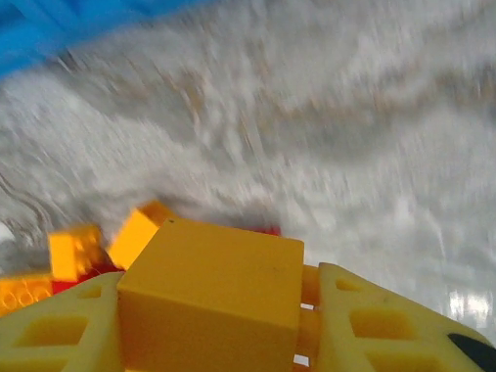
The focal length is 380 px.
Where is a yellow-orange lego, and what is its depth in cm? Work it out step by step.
Position in the image: (210, 290)
Opposite edges: (118, 302), (299, 302)
Size in the image = 299 − 118 = 181 px
True size ≈ 3.7 cm
Distance = focal length × true size / size in the image = 380 × 3.7 / 181 = 7.8 cm
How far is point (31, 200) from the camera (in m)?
0.30
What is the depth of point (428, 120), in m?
0.22
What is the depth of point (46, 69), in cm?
29.1
